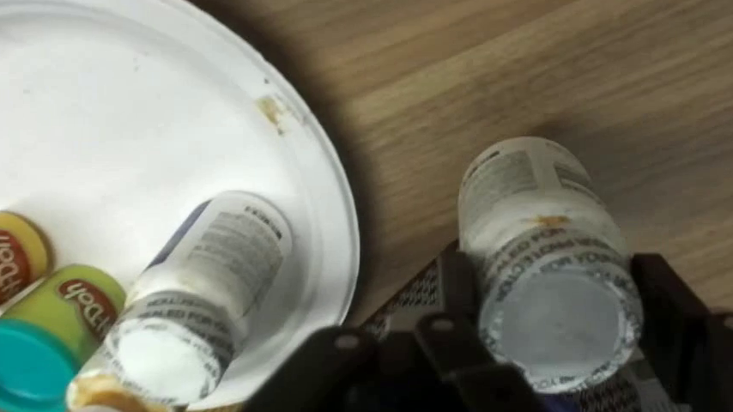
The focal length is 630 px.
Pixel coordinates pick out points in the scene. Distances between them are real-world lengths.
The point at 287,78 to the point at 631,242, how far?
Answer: I get 158 millimeters.
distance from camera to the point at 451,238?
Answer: Somewhere near 274 millimeters.
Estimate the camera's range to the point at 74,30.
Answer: Depth: 252 millimeters.
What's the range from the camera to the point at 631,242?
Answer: Somewhere near 260 millimeters.
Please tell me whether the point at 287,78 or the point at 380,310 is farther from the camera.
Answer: I'd go with the point at 380,310.
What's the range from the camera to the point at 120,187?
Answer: The point at 120,187 sits about 290 millimeters away.
